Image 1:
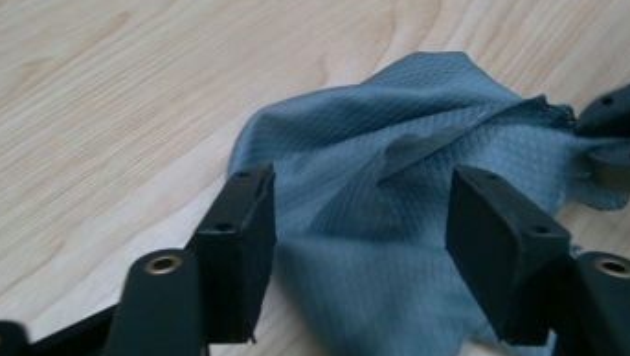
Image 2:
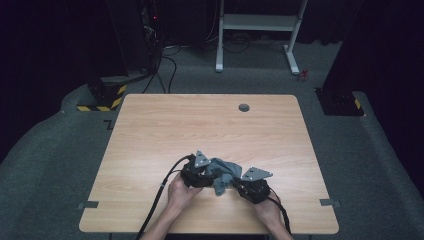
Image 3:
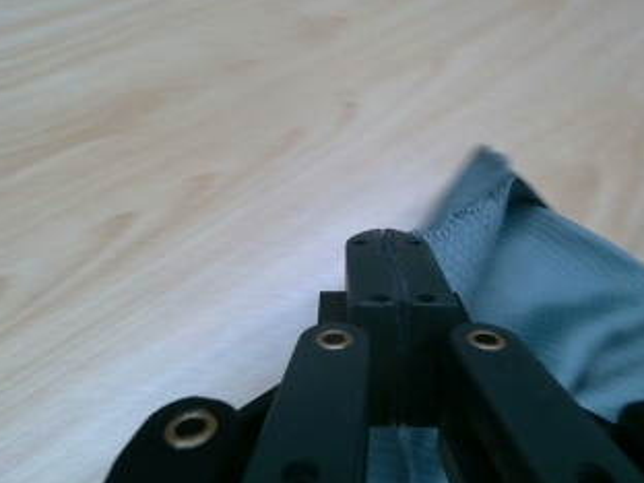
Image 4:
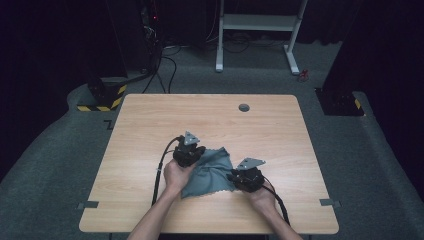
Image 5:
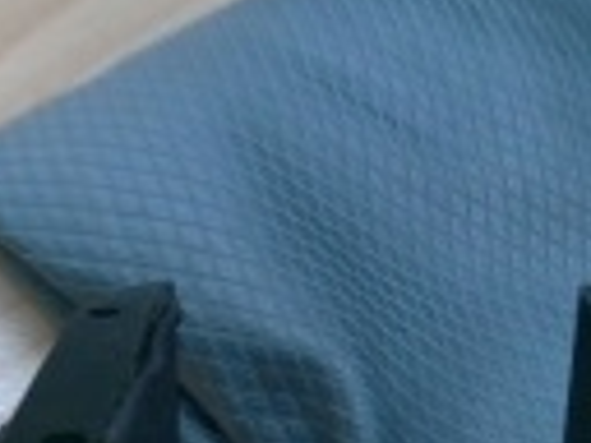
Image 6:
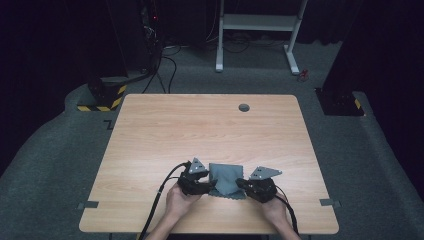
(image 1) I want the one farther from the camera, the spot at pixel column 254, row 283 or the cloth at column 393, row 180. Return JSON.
{"estimate": "cloth at column 393, row 180"}
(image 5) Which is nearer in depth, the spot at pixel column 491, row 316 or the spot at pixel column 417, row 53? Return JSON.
{"estimate": "spot at pixel column 491, row 316"}
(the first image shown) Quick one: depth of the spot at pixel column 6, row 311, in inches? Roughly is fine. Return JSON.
{"estimate_in": 5}
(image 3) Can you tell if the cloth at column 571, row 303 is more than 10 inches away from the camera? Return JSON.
{"estimate": false}
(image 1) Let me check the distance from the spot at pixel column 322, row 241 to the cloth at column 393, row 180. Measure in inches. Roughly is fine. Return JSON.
{"estimate_in": 1}
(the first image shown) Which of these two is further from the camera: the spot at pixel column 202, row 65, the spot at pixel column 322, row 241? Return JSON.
{"estimate": "spot at pixel column 202, row 65"}
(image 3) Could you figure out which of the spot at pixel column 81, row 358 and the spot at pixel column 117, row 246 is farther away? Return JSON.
{"estimate": "spot at pixel column 117, row 246"}
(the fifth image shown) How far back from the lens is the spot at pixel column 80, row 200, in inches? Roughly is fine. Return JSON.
{"estimate_in": 5}
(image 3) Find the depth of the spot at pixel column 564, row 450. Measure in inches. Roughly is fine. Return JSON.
{"estimate_in": 2}
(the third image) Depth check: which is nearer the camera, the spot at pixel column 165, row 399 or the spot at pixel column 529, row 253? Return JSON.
{"estimate": "spot at pixel column 165, row 399"}
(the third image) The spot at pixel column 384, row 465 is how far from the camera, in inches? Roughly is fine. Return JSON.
{"estimate_in": 4}
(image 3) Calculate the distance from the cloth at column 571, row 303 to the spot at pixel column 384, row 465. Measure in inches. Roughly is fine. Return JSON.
{"estimate_in": 4}
